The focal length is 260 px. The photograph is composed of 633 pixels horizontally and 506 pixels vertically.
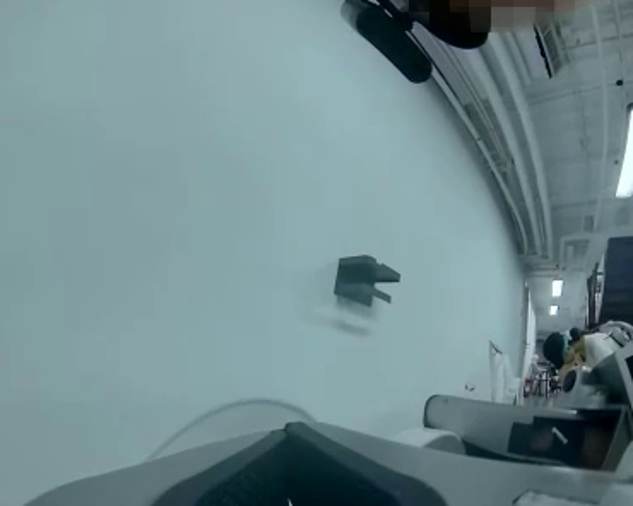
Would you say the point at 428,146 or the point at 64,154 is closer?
the point at 64,154

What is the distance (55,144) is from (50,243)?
0.554 ft

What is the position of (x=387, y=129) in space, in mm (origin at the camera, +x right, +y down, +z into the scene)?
(284, -489, 994)

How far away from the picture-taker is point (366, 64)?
99.3 centimetres

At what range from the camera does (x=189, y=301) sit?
41.2cm

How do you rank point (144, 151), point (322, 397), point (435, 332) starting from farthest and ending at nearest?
point (435, 332), point (322, 397), point (144, 151)

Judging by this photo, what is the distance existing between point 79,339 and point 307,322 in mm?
461

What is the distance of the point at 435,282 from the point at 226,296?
945 millimetres

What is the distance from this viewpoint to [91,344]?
289 mm

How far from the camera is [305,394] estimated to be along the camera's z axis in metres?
0.558

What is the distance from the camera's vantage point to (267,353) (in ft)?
1.663

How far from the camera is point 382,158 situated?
92.6 centimetres

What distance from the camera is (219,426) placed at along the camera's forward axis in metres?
0.171

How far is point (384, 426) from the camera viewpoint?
76.6cm

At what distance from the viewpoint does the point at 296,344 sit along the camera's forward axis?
0.562m

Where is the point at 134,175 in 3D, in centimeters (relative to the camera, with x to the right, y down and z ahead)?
(-30.4, -14.4, 37.5)

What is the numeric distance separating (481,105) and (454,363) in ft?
5.639

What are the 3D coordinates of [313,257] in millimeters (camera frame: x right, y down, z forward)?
(-6, 10, 631)

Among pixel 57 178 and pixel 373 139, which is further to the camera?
pixel 373 139

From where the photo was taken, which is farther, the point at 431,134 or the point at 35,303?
the point at 431,134

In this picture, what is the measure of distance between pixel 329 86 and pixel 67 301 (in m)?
0.895

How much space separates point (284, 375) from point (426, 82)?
1.822m

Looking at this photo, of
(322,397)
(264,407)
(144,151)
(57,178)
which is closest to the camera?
(264,407)
